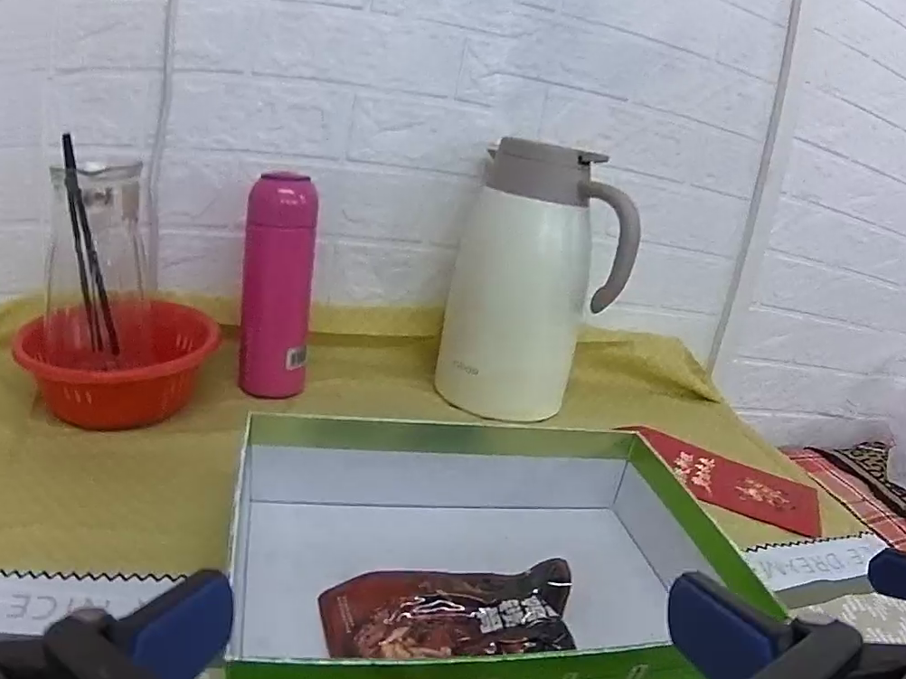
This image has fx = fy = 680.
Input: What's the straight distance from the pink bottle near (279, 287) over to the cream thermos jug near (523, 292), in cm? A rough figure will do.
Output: Straight line: 21 centimeters.
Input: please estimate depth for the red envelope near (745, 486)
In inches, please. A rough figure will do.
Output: Maybe 23 inches.
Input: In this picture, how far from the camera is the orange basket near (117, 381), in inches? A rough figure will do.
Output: Estimated at 18 inches.
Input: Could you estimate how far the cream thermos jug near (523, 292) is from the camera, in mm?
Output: Estimated at 587 millimeters.
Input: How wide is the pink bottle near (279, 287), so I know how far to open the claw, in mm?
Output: Around 61 millimeters across.
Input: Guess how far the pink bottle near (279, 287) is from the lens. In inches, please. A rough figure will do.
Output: Looks like 22 inches.
